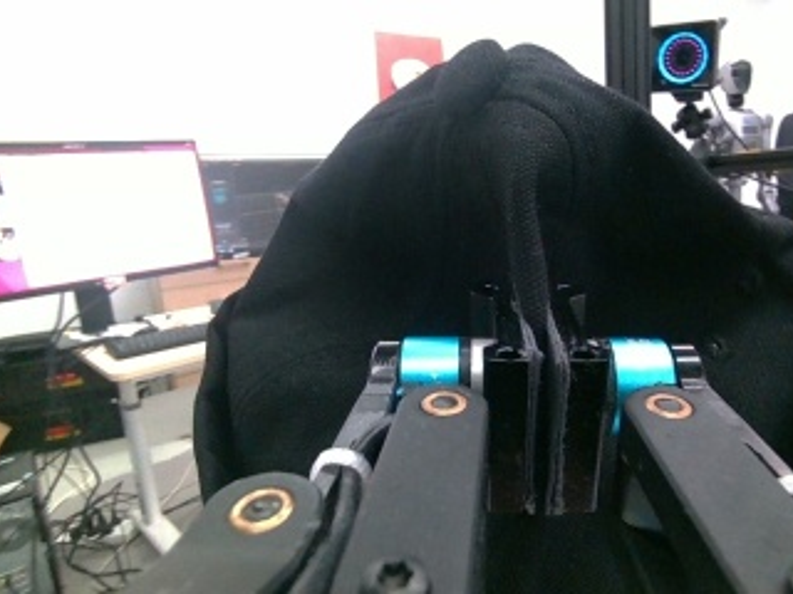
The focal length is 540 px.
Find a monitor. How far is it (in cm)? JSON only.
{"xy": [78, 216], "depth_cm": 133.7}
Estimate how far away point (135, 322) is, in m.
1.50
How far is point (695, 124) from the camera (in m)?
1.13
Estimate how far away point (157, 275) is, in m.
1.48
